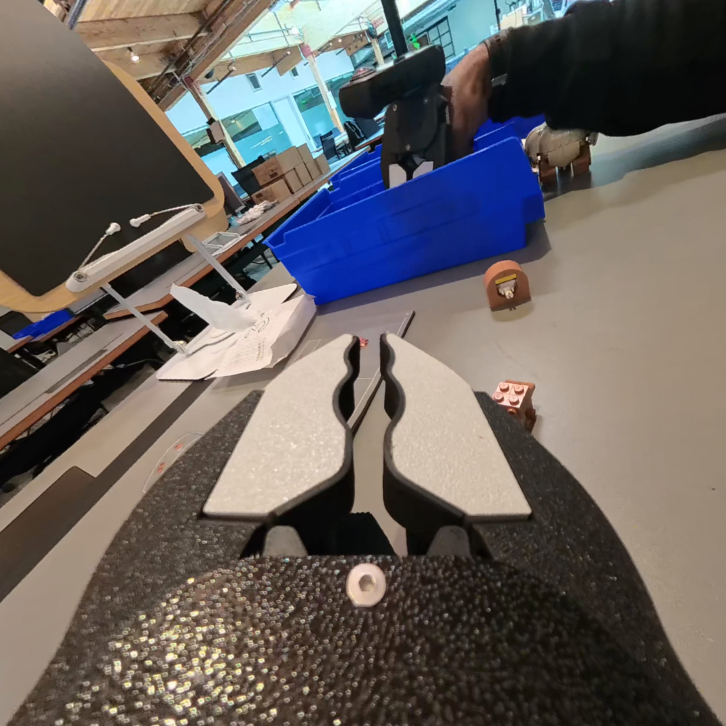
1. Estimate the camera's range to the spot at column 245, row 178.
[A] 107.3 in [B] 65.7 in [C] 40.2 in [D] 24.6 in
[A]
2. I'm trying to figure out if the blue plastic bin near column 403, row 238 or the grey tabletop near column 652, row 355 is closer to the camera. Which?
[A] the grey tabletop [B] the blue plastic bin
[A]
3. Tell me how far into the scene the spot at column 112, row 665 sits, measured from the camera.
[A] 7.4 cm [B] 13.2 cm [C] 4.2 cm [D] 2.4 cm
[C]
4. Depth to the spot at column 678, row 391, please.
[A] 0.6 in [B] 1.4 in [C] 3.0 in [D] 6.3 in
[D]
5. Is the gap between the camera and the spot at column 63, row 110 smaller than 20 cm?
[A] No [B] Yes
[A]
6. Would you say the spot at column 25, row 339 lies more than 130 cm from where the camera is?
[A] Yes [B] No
[A]
